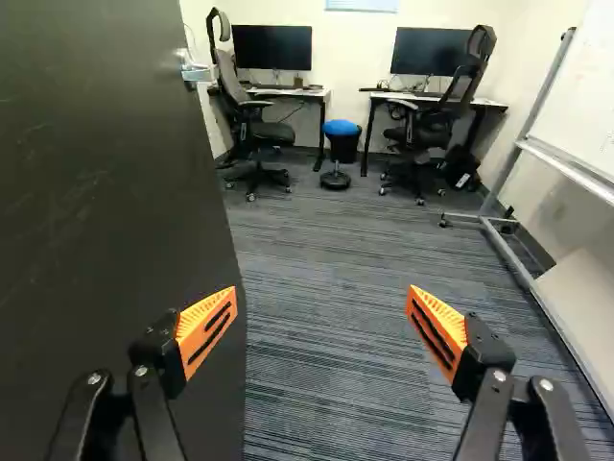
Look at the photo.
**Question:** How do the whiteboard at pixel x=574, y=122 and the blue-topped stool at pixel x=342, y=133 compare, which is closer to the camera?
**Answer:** The whiteboard

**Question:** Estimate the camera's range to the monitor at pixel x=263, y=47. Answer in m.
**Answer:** Around 2.35 m

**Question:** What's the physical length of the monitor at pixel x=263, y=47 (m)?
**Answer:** Around 0.81 m

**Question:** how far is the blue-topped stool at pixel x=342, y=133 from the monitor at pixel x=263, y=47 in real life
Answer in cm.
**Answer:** Around 139 cm

